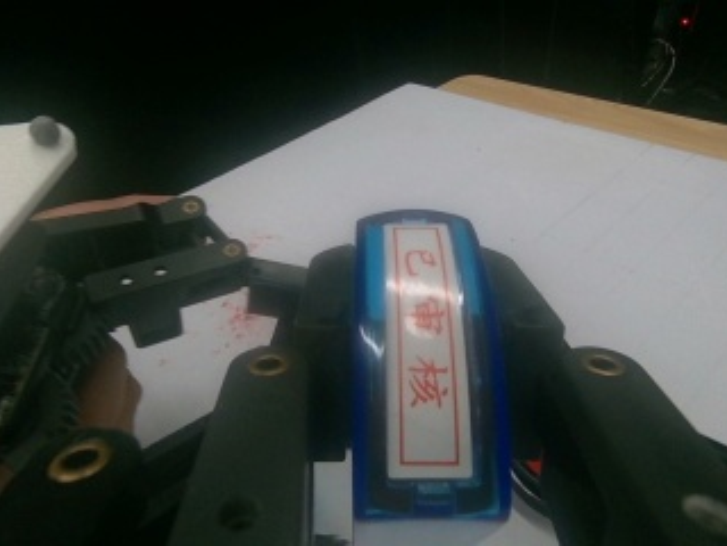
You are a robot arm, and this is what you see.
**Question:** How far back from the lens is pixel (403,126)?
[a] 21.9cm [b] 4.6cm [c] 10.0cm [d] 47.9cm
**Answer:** [d] 47.9cm

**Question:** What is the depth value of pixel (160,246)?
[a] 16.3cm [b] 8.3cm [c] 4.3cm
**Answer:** [a] 16.3cm

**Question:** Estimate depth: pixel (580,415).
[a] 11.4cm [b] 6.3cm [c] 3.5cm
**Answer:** [b] 6.3cm

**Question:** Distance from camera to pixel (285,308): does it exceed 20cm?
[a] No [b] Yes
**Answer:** [a] No

